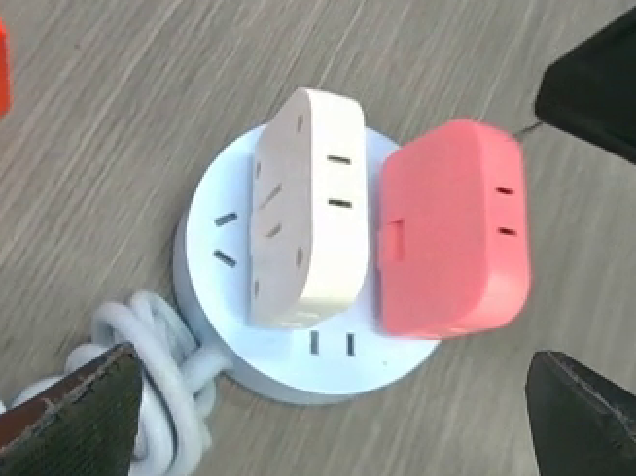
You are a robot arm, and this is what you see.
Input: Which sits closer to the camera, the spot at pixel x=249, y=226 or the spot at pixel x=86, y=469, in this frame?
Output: The spot at pixel x=86, y=469.
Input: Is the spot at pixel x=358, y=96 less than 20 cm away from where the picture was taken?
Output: No.
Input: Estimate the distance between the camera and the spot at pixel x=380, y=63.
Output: 32.8 cm.
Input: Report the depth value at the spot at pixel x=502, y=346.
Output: 30.7 cm.
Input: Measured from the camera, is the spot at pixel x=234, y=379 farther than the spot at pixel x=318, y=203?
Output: Yes.
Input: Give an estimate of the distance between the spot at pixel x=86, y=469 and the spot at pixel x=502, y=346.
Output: 22.0 cm.
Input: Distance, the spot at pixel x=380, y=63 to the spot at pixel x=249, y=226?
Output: 11.6 cm.
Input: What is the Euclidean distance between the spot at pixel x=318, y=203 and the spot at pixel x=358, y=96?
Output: 12.6 cm.
